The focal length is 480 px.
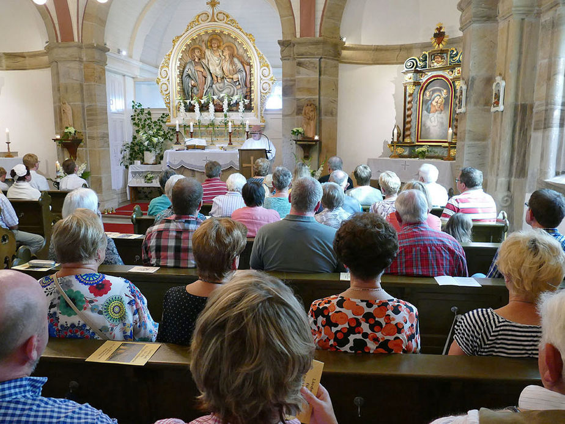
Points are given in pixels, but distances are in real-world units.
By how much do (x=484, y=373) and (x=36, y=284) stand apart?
1554mm

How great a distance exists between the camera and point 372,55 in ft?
36.1

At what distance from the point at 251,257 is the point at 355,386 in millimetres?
1751

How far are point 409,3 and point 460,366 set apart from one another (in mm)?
10741

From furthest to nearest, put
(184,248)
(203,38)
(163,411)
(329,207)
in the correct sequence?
1. (203,38)
2. (329,207)
3. (184,248)
4. (163,411)

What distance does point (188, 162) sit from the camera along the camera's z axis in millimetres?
11391

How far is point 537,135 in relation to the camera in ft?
19.6

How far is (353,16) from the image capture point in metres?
10.7

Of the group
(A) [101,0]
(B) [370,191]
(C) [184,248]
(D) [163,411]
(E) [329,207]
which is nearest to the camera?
(D) [163,411]

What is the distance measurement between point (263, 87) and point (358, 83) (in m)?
2.89

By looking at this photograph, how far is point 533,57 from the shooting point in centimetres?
616

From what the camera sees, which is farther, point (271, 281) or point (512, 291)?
point (512, 291)

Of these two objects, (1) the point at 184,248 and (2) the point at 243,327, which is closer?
(2) the point at 243,327

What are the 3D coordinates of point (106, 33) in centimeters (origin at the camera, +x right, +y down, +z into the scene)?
(-414, -419, 1121)

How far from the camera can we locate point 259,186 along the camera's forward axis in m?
4.30

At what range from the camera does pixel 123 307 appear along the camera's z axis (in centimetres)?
227

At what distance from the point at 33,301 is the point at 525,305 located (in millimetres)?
1832

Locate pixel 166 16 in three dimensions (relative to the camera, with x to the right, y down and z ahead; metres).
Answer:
(-3.27, -5.50, 13.46)

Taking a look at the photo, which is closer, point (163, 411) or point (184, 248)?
point (163, 411)

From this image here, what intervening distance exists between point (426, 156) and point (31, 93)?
9.73 m

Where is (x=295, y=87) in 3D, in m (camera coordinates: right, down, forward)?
(0.27, -2.69, 10.34)

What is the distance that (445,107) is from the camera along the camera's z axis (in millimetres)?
9945

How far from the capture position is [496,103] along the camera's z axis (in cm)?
659
